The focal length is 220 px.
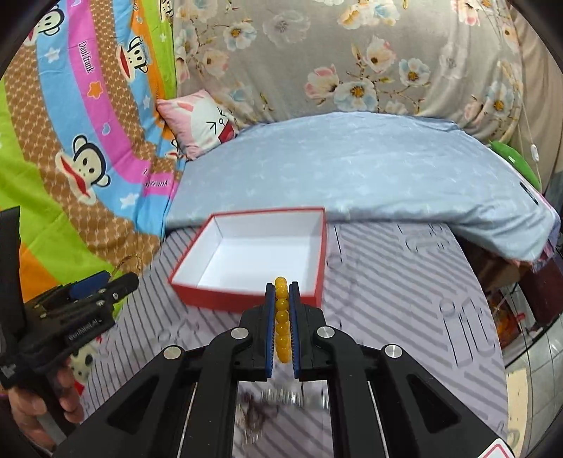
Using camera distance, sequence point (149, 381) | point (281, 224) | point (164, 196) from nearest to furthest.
point (149, 381) → point (281, 224) → point (164, 196)

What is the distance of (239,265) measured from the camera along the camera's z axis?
1.293 ft

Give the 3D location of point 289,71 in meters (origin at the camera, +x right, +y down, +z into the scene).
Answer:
(0.035, -0.798, 0.833)

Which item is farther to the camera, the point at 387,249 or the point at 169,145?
the point at 169,145

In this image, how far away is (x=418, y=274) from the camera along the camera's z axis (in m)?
0.295

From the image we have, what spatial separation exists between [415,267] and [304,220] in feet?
0.703

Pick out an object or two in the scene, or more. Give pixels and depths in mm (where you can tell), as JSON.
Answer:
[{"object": "orange bead bracelet", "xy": [282, 319]}, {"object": "pale blue pillow", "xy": [352, 169], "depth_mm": 537}, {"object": "silver watch", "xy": [299, 398], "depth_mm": 204}, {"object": "grey striped sheet", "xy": [404, 317], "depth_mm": 251}]

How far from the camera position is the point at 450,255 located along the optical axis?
12.04 inches

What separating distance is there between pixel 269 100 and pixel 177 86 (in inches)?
19.40

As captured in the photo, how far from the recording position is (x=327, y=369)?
0.198 ft

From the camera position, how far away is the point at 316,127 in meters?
0.906

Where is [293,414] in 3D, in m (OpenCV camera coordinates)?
(0.012, 0.203, 0.190)

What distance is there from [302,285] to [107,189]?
587 millimetres

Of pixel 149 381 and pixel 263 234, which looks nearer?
pixel 149 381

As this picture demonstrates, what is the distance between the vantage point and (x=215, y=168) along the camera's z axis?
0.716 meters

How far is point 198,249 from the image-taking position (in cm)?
38.5

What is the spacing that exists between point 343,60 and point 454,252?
0.947 m

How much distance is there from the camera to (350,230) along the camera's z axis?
1.333ft
